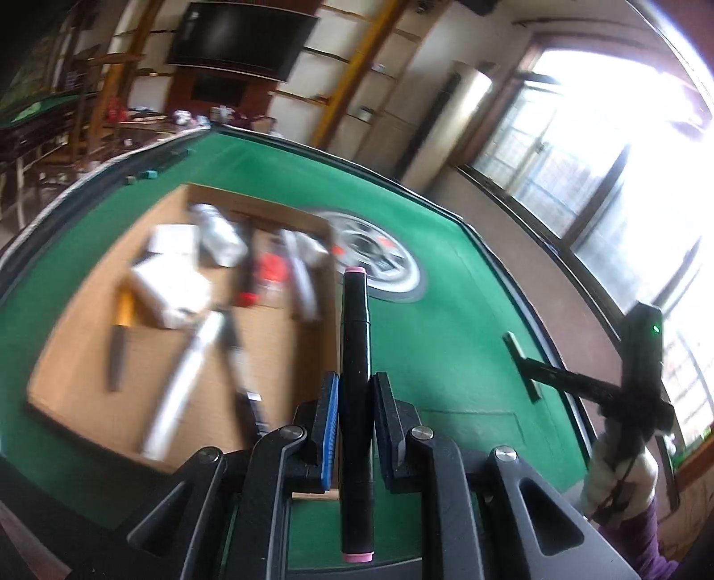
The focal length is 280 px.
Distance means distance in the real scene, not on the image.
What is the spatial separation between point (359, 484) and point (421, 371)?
0.209 metres

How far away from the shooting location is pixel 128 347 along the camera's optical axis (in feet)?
0.499

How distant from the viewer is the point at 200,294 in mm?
194

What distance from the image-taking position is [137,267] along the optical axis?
17.3 centimetres

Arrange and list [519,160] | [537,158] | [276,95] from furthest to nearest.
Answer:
[276,95] > [519,160] > [537,158]

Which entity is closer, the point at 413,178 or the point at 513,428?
the point at 513,428

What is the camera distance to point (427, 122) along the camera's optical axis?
1747 millimetres

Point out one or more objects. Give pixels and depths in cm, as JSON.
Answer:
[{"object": "black marker", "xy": [355, 357], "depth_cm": 11.7}, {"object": "shallow cardboard box", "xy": [277, 357], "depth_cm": 21.3}]

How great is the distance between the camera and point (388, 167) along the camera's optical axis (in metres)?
2.202

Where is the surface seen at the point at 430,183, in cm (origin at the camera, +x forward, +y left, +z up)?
(208.6, -65.9, 105.8)

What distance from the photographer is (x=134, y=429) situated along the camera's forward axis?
120 mm

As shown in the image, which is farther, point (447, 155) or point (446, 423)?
point (447, 155)

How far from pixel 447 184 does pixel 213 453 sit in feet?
7.811

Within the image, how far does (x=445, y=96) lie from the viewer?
1.559m

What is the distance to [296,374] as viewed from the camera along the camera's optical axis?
0.211 meters

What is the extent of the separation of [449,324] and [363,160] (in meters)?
2.242

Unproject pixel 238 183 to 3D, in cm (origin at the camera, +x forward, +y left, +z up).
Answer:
(39.8, 19.0, 21.0)

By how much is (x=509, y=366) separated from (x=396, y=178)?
2.075m
